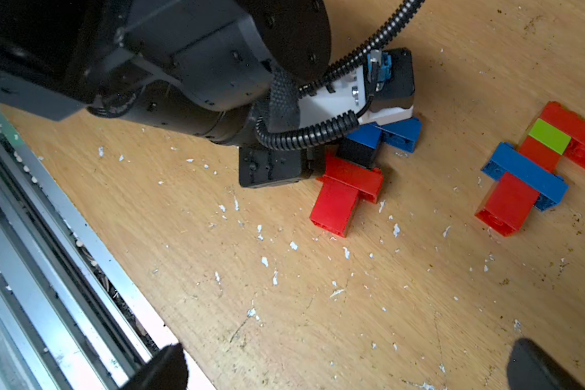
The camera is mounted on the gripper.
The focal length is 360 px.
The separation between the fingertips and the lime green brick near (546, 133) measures 29.1 cm.
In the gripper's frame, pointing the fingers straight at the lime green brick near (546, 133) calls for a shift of 17.9 cm to the right and 3.3 cm down.
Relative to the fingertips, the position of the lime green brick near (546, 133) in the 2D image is higher.
